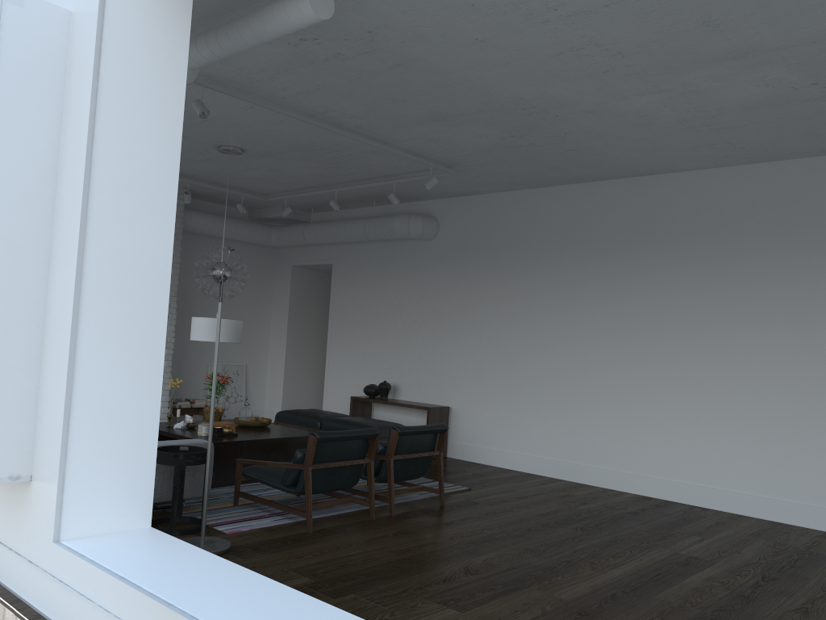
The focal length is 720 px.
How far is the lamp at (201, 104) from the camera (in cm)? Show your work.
Endpoints: (198, 85), (205, 119)
True span ≈ 25.3 cm
Span in the image = √((205 − 198)² + (119 − 85)²) = 35 px
Distance from the camera = focal length × true span / span in the image = 720 × 25.3 / 35 = 520.5 cm
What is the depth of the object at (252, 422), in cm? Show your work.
Endpoints: (234, 422), (271, 422)
True span ≈ 38.8 cm
Span in the image = 271 − 234 = 37 px
Distance from the camera = focal length × true span / span in the image = 720 × 38.8 / 37 = 755.0 cm
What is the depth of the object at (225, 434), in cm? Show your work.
Endpoints: (213, 435), (237, 434)
True span ≈ 22.4 cm
Span in the image = √((237 − 213)² + (435 − 434)²) = 24 px
Distance from the camera = focal length × true span / span in the image = 720 × 22.4 / 24 = 672.0 cm
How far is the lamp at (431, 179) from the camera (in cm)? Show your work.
Endpoints: (432, 168), (425, 188)
True span ≈ 21.3 cm
Span in the image = √((432 − 425)² + (188 − 168)²) = 21 px
Distance from the camera = focal length × true span / span in the image = 720 × 21.3 / 21 = 730.3 cm
